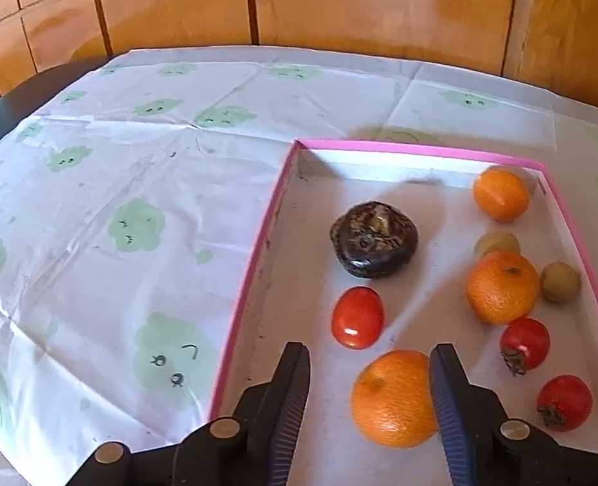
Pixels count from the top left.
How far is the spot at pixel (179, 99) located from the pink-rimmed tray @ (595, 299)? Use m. 0.441
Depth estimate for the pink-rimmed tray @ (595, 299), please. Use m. 0.164
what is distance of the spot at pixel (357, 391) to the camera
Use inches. 5.8
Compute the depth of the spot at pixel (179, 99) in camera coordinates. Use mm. 424
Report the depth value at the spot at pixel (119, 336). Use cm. 21.0
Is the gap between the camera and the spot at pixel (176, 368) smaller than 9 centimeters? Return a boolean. False
